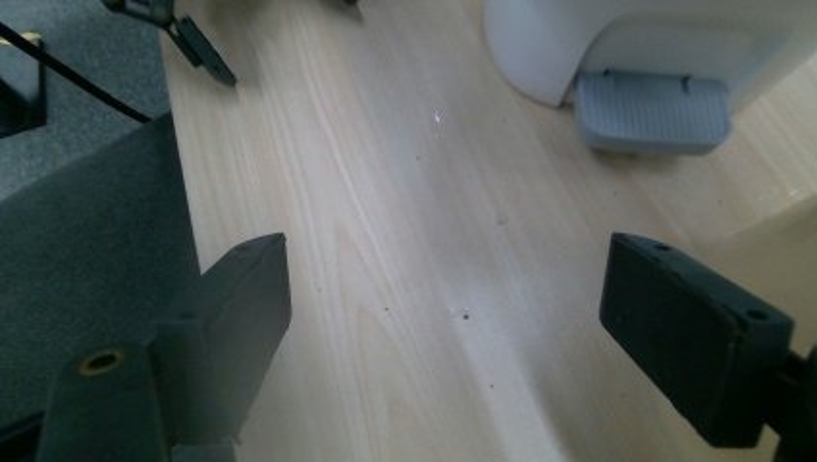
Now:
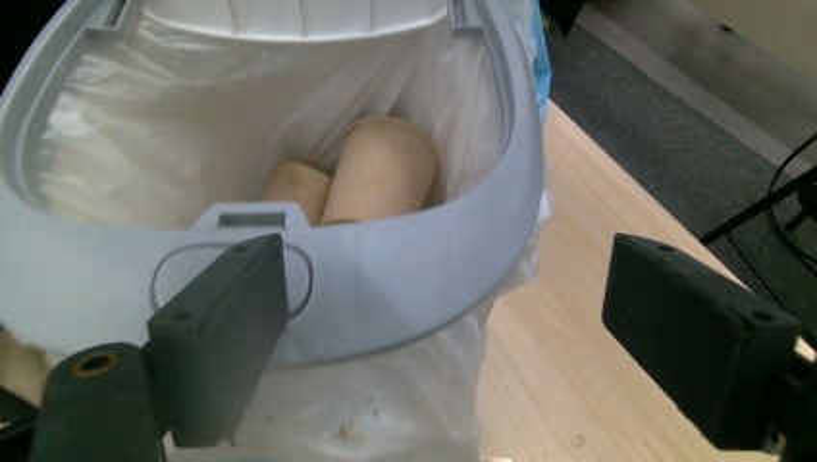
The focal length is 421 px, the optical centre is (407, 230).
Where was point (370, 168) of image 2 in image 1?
out of view
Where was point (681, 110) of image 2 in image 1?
out of view
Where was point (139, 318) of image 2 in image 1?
moved
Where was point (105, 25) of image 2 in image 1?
out of view
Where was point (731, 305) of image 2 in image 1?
on the gripper
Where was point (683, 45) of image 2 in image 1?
out of view
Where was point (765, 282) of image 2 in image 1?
out of view
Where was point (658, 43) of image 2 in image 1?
out of view
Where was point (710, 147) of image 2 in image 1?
out of view
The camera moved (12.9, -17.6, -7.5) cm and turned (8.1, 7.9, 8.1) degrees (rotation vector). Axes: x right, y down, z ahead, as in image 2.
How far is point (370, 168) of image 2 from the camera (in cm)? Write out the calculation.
Match in image 1: out of view, so can't triangulate
Depth by eye ~ 27.8 cm
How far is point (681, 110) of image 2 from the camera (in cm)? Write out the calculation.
Match in image 1: out of view, so can't triangulate
Depth by eye ~ 139.5 cm
